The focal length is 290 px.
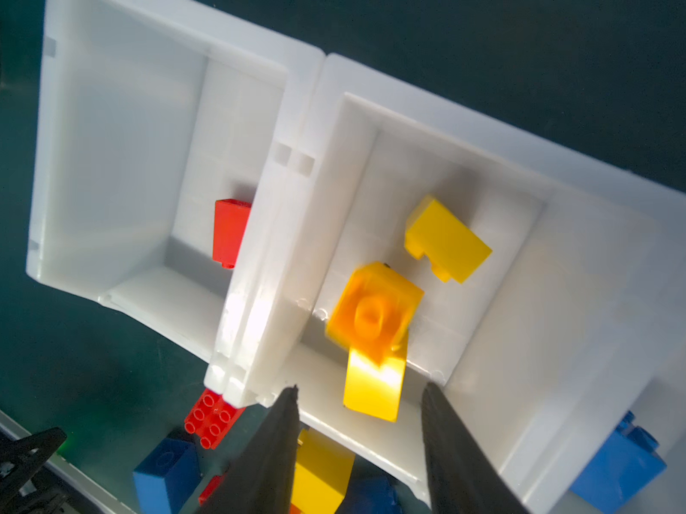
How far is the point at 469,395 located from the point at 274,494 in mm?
115

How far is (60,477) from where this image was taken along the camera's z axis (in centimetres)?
32.9

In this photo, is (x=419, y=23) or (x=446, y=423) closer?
(x=446, y=423)

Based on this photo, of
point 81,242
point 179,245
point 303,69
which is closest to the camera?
point 303,69

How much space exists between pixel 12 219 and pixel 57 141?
0.21 meters

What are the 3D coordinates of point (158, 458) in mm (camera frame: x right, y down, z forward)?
(-155, 159, 259)

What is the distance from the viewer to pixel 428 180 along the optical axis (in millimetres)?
164

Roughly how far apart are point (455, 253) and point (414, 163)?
60mm

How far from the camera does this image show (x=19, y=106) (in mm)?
234

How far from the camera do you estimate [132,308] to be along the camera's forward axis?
192 mm

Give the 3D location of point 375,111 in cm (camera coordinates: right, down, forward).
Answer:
(1.1, -4.7, 9.7)

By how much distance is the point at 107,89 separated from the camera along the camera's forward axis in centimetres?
13.7

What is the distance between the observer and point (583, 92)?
0.14m

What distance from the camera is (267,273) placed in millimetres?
120

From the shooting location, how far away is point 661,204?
80 millimetres

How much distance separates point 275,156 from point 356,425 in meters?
0.15

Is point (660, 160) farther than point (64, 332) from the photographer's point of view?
No
